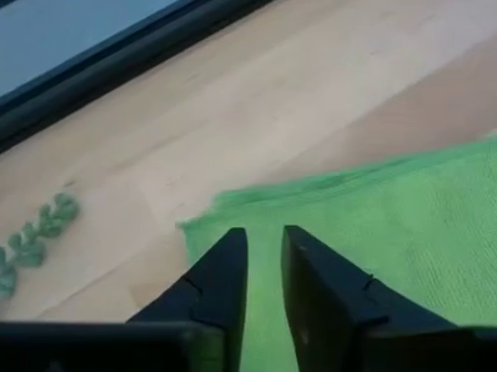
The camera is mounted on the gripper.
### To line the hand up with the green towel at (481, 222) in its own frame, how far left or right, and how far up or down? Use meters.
0.120 m right, 0.037 m down

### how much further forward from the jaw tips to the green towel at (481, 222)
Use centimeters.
9.0 cm

